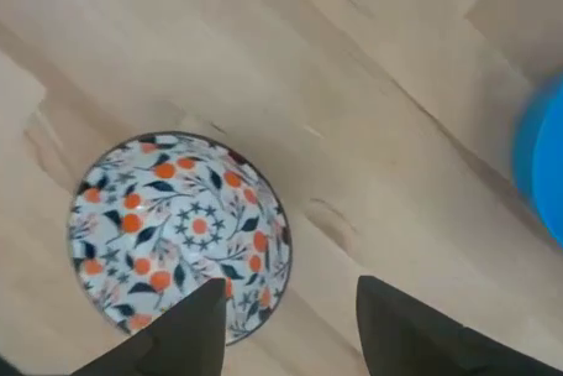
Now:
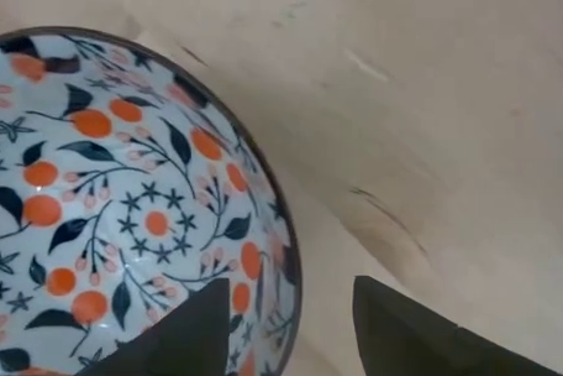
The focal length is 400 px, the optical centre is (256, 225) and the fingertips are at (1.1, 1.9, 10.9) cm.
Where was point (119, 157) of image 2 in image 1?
[176, 188]
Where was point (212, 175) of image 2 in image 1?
[235, 195]
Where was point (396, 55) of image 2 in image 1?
[329, 125]
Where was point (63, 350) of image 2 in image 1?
[150, 305]
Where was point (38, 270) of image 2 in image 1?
[129, 259]
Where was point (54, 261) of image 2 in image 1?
[138, 254]
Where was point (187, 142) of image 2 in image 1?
[220, 178]
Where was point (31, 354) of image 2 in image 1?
[133, 307]
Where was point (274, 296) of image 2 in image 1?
[277, 255]
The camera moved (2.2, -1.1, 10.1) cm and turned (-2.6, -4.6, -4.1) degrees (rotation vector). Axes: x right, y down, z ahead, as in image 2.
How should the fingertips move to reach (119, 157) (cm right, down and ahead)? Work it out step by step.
Same point in image 1: (176, 188)
Lens distortion: small
Corrected for the turn = (176, 188) rotated by (2.6, 4.6, 4.1) degrees = (212, 166)
Parallax in x = 212 - 119 = 93 px
Pixels from centre = 212 - 256 = -44 px
Depth = (focal length * move right - pixels from centre * move ahead) / parallax = (400 * 2.2 - (-44) * 10.1) / 93 = (880 - (-444.4)) / 93 = 1324.4 / 93 = 14.2 cm
Right of the camera = (x - centre x) * depth / focal length = (119 - 256) * 14.2 / 400 = -4.9 cm
Down from the camera = (y - centre y) * depth / focal length = (157 - 225) * 14.2 / 400 = -2.4 cm
Offset = (right, down, depth) - fingertips = (-4.9, -2.4, 14.2) - (1.1, 1.9, 10.9) = (-6.0, -4.3, 3.3) cm
Would closing now pinch that exact spot? no
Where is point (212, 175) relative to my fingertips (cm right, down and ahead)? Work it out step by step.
Same point in image 1: (235, 195)
Lens distortion: small
Corrected for the turn = (235, 195) rotated by (2.6, 4.6, 4.1) degrees = (270, 176)
Parallax in x = 270 - 212 = 58 px
Pixels from centre = 270 - 256 = 14 px
Depth = (focal length * move right - pixels from centre * move ahead) / parallax = (400 * 2.2 - 14 * 10.1) / 58 = (880 - 141.4) / 58 = 738.6 / 58 = 12.7 cm
Right of the camera = (x - centre x) * depth / focal length = (212 - 256) * 12.7 / 400 = -1.4 cm
Down from the camera = (y - centre y) * depth / focal length = (175 - 225) * 12.7 / 400 = -1.6 cm
Offset = (right, down, depth) - fingertips = (-1.4, -1.6, 12.7) - (1.1, 1.9, 10.9) = (-2.5, -3.5, 1.8) cm
Would closing now pinch that exact spot? no
